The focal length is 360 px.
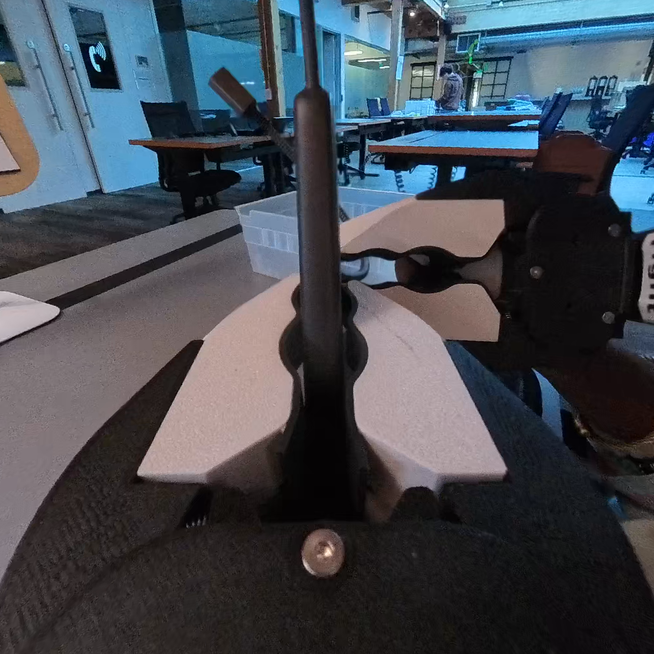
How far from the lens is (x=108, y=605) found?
1.85 inches

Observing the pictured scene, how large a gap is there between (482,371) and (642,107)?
2.30 m

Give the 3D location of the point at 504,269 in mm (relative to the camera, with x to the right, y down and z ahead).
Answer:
(85, -28, 171)

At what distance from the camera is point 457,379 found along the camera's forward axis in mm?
83

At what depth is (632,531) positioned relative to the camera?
0.634 feet

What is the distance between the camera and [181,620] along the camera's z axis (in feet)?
0.15

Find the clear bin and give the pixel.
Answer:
(274, 243)

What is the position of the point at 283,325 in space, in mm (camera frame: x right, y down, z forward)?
(-12, -1, 99)

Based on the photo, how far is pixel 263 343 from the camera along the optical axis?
3.68 inches

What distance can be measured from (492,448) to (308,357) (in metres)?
0.05

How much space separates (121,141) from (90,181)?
688 millimetres

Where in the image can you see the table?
[61, 364]

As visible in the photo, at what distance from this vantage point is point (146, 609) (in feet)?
0.15

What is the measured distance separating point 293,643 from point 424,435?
0.04 m

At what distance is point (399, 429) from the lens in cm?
7.2

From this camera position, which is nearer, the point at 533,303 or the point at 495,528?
the point at 495,528

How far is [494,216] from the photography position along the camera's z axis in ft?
0.52
